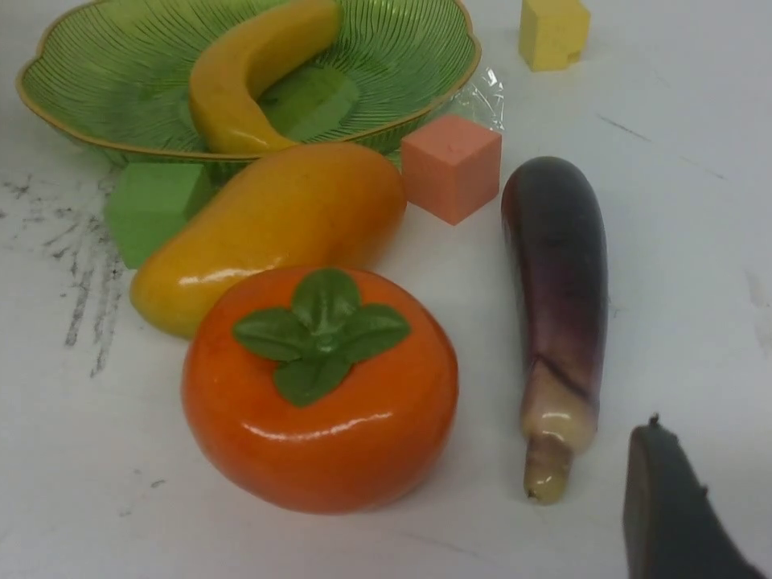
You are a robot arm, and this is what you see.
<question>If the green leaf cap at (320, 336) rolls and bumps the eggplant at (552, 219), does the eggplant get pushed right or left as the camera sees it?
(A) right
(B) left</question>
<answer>(A) right</answer>
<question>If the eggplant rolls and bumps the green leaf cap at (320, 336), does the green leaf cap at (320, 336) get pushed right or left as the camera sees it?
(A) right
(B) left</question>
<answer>(B) left</answer>
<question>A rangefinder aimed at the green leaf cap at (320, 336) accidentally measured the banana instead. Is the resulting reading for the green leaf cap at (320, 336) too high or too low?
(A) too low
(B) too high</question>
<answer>(B) too high</answer>
